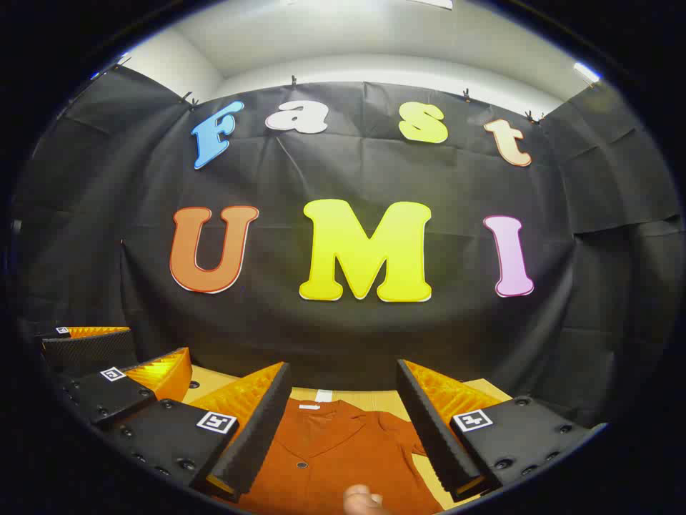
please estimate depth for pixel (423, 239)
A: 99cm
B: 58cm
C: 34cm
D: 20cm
B: 58cm
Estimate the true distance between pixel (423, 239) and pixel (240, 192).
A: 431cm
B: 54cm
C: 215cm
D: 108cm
B: 54cm
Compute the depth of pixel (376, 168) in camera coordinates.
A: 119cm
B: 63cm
B: 63cm
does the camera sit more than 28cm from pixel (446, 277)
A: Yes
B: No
A: Yes
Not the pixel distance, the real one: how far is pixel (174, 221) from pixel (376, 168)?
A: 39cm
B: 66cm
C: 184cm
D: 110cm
B: 66cm
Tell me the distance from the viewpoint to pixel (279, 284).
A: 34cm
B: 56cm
B: 56cm
